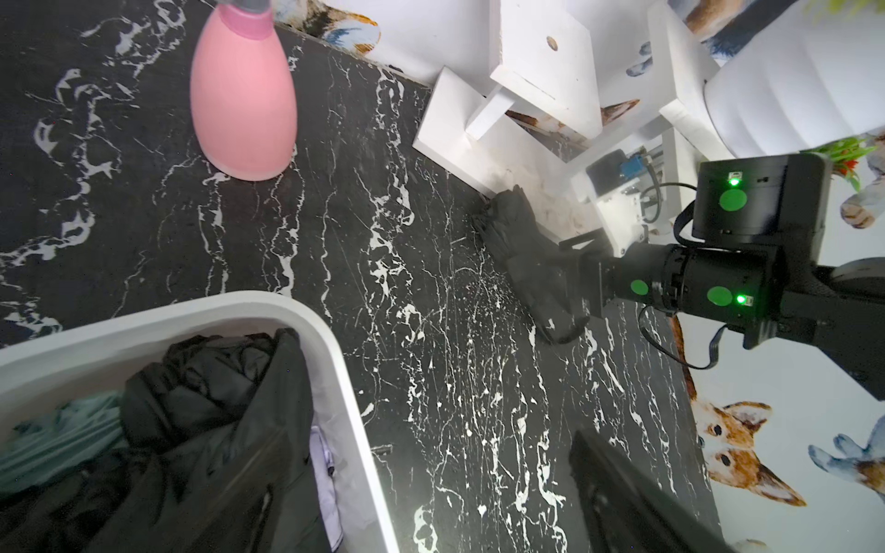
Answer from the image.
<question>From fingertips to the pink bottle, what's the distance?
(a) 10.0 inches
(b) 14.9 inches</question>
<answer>(a)</answer>
